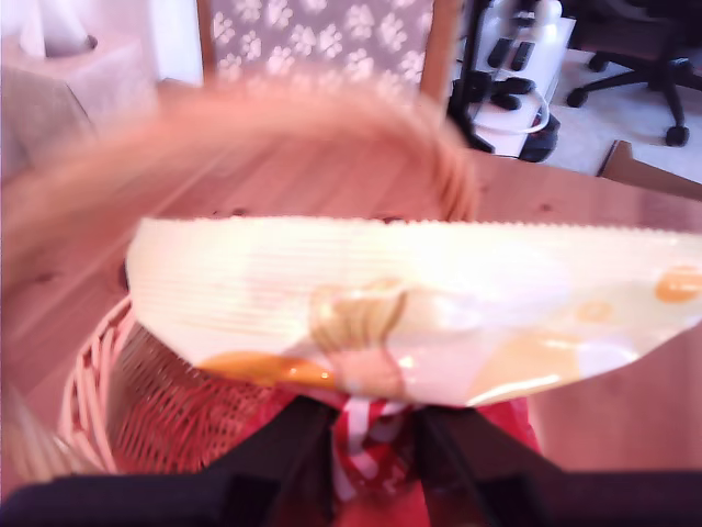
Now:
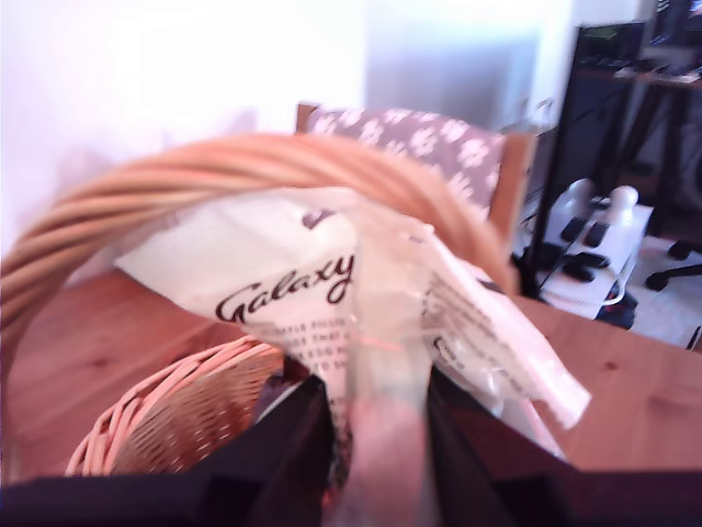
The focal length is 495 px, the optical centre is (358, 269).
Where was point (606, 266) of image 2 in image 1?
[531, 90]
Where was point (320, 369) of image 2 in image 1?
moved
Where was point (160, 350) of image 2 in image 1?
[104, 255]
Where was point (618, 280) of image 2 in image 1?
[542, 105]
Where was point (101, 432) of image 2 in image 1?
[85, 366]
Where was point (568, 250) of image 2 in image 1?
[496, 77]
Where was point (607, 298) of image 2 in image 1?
[532, 124]
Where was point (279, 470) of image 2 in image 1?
on the gripper
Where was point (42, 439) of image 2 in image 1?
[10, 365]
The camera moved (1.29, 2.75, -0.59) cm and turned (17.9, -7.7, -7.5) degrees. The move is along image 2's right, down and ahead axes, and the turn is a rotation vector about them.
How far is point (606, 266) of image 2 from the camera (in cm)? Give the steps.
Same point in image 1: (531, 90)
Lens distortion: small
Without the rotation = (531, 90) rotated by (-17.9, 7.7, 7.5) degrees = (610, 274)
Disparity in y = 274 - 266 = 8 px, too small to triangulate
Depth by eye ~ 132.7 cm
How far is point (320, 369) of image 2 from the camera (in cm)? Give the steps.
Same point in image 1: it moved, so can't triangulate
Depth by eye ~ 10.2 cm
